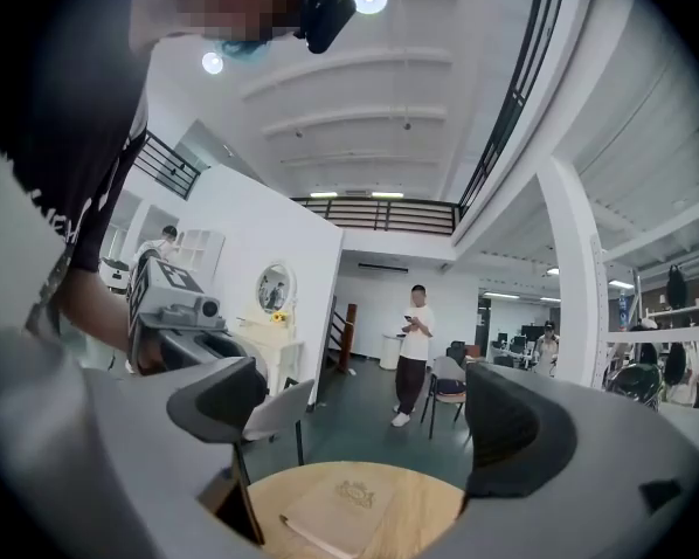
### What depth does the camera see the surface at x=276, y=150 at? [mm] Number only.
5429

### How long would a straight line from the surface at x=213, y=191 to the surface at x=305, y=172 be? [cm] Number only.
448.0

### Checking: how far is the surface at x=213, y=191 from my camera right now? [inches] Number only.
113.9

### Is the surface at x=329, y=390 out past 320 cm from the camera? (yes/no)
no

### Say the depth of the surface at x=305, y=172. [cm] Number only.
646.5

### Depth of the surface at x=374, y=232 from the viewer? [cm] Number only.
358.8

